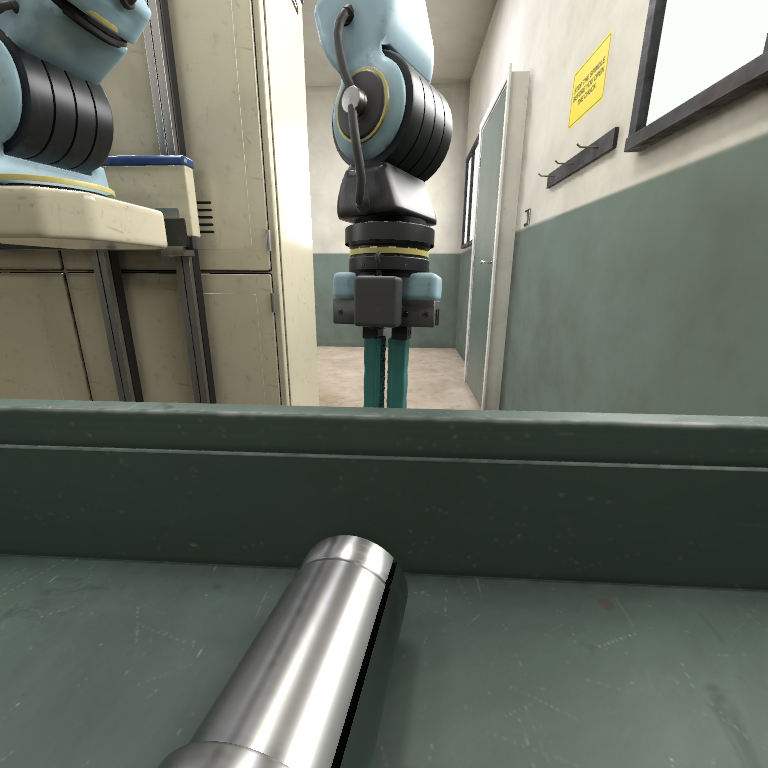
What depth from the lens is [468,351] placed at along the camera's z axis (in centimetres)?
336.1

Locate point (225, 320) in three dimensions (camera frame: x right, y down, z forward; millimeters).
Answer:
(-276, -111, 666)

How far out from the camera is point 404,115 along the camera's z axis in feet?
0.81

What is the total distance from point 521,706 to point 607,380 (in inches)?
49.93

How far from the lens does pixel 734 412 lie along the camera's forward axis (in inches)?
30.09

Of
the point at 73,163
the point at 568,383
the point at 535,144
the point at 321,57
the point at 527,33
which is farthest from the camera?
the point at 321,57

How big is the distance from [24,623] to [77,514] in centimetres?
6.3

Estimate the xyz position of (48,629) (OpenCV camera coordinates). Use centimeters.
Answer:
(-18.9, 13.8, 21.5)

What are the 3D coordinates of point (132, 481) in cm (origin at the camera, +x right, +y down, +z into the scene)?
(-16.4, 6.3, 24.9)

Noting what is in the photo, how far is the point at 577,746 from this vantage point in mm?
163

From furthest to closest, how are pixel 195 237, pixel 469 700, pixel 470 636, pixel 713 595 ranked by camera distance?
1. pixel 195 237
2. pixel 713 595
3. pixel 470 636
4. pixel 469 700

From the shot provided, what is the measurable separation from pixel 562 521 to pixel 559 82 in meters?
2.15

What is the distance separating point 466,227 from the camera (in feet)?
14.04

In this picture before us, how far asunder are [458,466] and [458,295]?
16.037 feet

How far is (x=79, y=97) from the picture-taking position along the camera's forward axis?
43.1 cm

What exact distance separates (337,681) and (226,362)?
63.2 centimetres

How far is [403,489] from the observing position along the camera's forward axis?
23.9 centimetres

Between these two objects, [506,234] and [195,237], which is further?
[506,234]

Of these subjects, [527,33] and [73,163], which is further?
[527,33]

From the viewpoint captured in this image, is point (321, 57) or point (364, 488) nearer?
point (364, 488)

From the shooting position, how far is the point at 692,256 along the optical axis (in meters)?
0.89

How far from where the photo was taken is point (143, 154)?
1.972 feet

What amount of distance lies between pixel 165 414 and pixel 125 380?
1.788 ft
